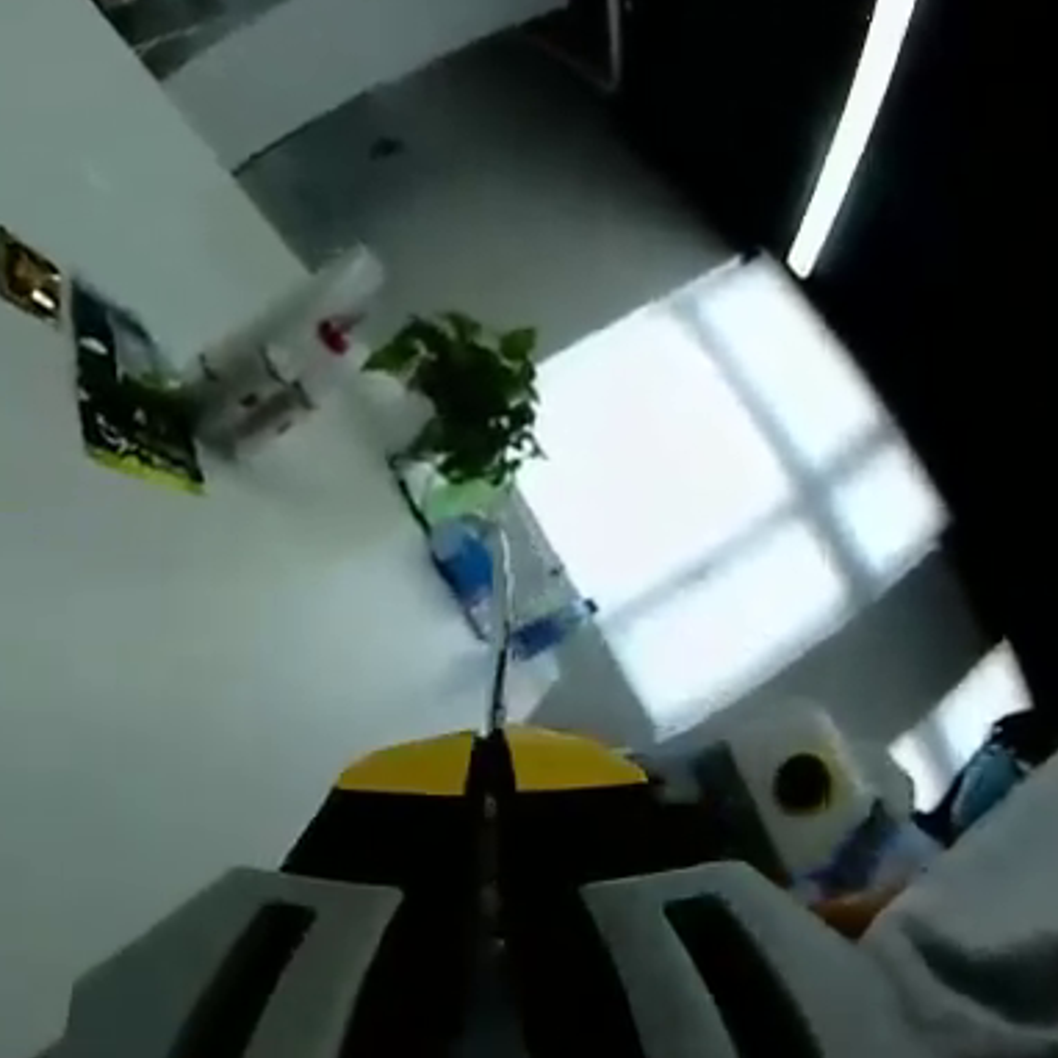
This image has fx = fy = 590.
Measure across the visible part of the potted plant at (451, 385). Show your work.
Real size ≈ 38.9 cm
Edge pixels: (450, 314), (454, 488)
Size in pixels = sqrt((454 - 450)^2 + (488 - 314)^2) = 174 px
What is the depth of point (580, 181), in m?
2.921
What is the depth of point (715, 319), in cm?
265.1
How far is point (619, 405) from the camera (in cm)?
262.6
